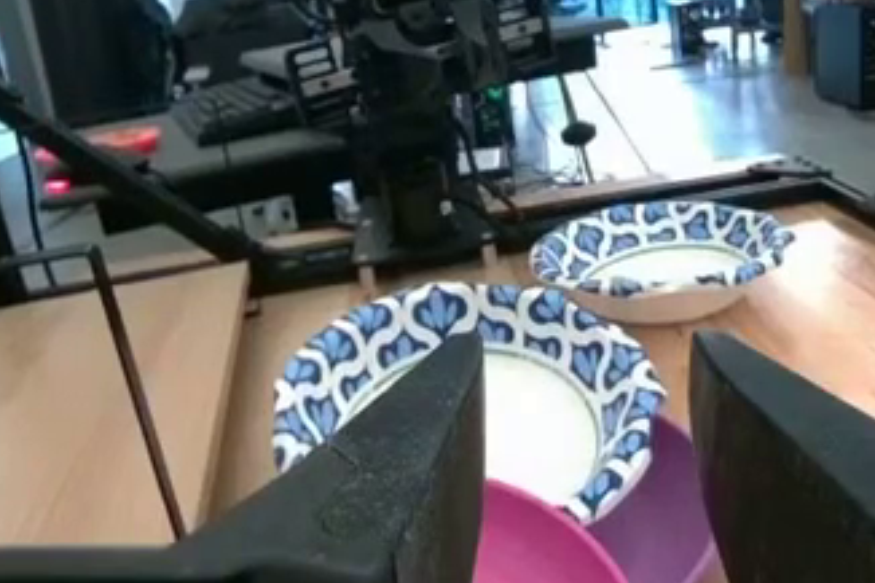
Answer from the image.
1. Is the gripper more to the left than the purple plate located at column 656, row 533 is?
Yes
2. how far forward along the tool axis is the purple plate located at column 656, row 533 relative to the finger tips
20.1 centimeters
3. Fingertips: closer than 19 centimeters to the blue-rimmed plate located at column 570, row 380?
No
